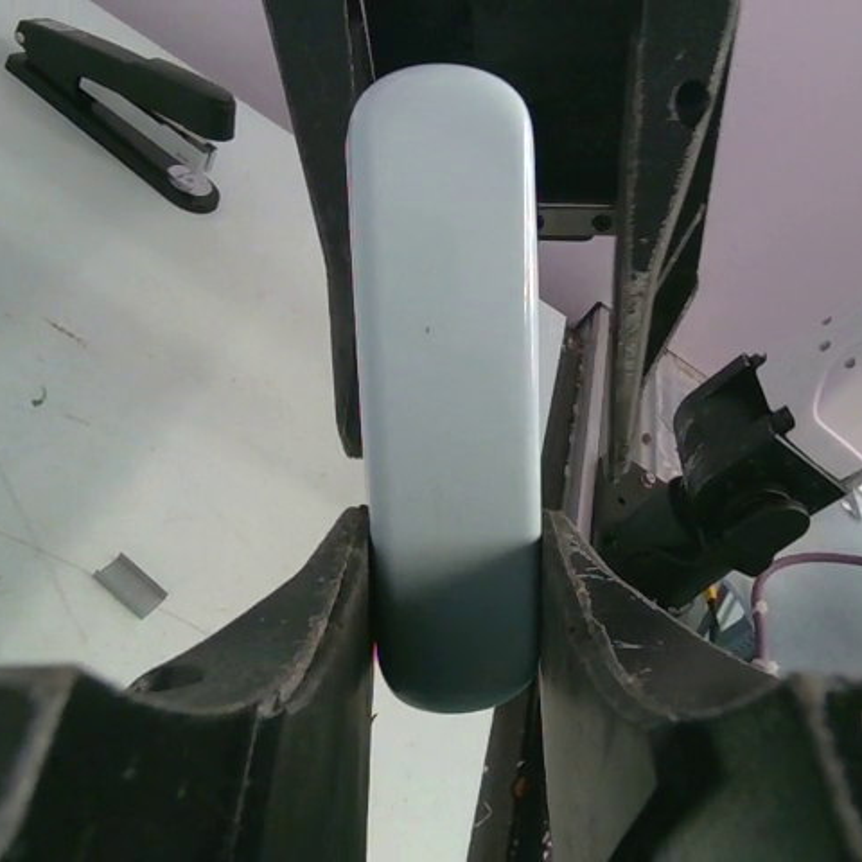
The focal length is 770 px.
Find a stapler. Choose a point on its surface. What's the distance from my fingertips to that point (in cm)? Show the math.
Where the fingertips would meet: pixel (461, 525), depth ≈ 14.9 cm
Stapler: pixel (139, 103), depth ≈ 46.3 cm
Ahead = object depth - fingertip depth = 46.3 - 14.9 = 31.4 cm
Right of the fingertips ≈ -19.8 cm
Down from the fingertips ≈ -21.7 cm
Straight-line distance = √(ahead² + right² + down²) = √(31.4² + (-19.8)² + (-21.7)²) = 43.0 cm
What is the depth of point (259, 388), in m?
0.419
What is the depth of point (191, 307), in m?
0.430
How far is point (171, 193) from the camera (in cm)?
47.9
